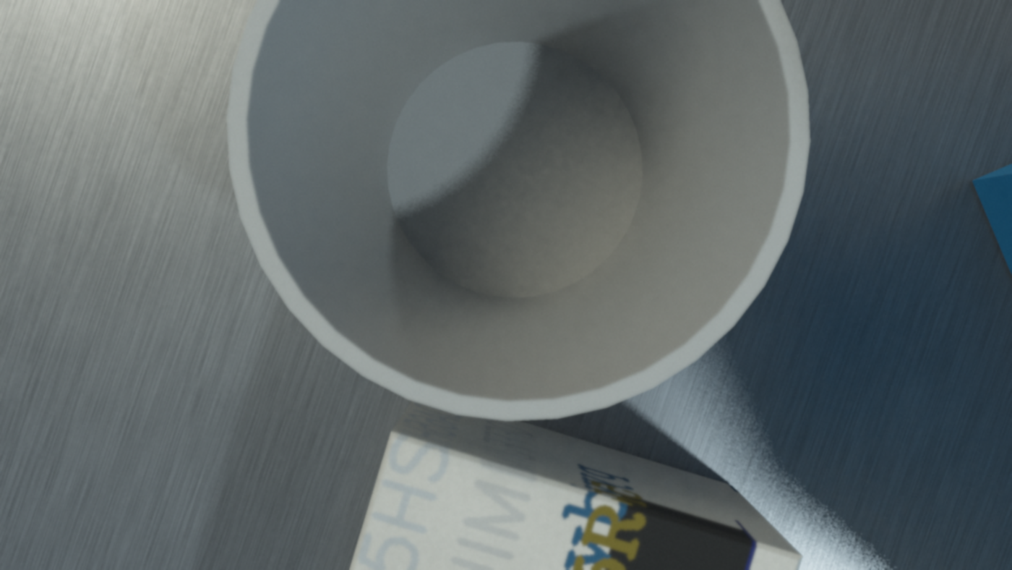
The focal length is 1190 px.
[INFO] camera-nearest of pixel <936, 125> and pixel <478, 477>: pixel <478, 477>
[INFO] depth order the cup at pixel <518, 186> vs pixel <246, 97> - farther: cup at pixel <518, 186>
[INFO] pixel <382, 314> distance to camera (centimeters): 20.5
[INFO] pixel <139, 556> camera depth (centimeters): 26.7
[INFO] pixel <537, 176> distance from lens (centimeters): 26.1
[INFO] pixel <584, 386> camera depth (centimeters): 18.5
